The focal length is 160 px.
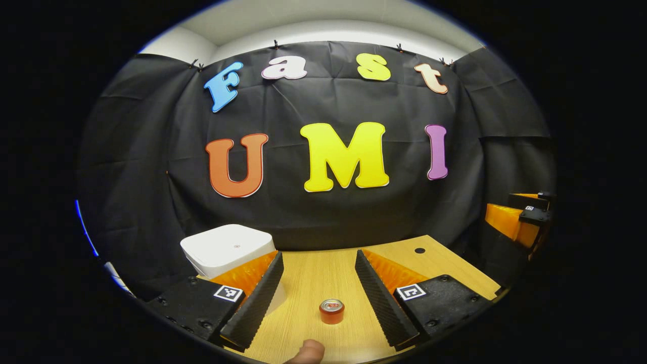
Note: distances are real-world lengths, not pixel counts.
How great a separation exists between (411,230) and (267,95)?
1.021 metres

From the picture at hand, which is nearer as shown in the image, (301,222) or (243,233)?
(243,233)

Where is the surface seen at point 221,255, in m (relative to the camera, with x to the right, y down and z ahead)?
(-0.203, 0.158, 0.252)

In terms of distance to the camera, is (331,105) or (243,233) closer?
(243,233)

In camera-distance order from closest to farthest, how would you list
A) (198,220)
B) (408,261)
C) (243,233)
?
1. (243,233)
2. (408,261)
3. (198,220)

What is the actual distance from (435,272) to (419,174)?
1.598 ft

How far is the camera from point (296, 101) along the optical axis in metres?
0.614

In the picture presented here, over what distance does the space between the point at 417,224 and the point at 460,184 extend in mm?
336

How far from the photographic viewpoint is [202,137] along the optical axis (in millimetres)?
609

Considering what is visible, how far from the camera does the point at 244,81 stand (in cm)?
61.2

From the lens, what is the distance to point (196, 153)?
60.4cm

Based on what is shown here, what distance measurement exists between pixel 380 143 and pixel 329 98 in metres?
0.313

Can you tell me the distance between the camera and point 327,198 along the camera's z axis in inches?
24.97

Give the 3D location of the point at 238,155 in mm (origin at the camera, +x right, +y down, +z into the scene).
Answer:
(-366, -148, 625)

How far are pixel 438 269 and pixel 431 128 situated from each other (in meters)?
0.704

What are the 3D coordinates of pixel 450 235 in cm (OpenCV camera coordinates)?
(70.4, 30.7, 64.1)

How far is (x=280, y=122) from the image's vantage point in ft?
2.052

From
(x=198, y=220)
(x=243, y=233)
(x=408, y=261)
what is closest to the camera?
(x=243, y=233)

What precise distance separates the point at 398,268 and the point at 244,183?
0.658 meters

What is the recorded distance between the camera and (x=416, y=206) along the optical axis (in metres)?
0.656

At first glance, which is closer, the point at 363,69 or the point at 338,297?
the point at 338,297

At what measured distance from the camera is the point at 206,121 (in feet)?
2.007

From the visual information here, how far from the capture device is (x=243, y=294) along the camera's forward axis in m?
0.066
